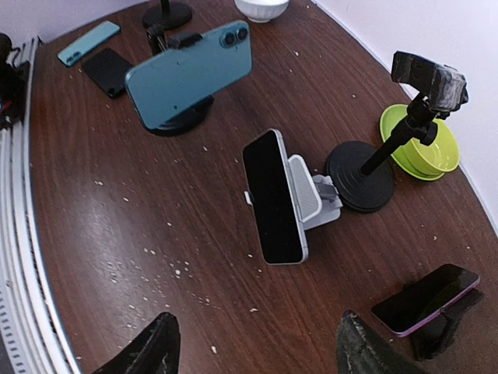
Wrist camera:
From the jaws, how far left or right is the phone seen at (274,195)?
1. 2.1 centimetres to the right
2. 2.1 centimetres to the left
1.
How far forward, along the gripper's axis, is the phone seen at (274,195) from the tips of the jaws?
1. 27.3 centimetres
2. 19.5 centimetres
2.
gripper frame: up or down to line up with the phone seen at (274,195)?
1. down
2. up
1.
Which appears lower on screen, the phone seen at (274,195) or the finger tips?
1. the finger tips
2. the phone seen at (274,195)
1.
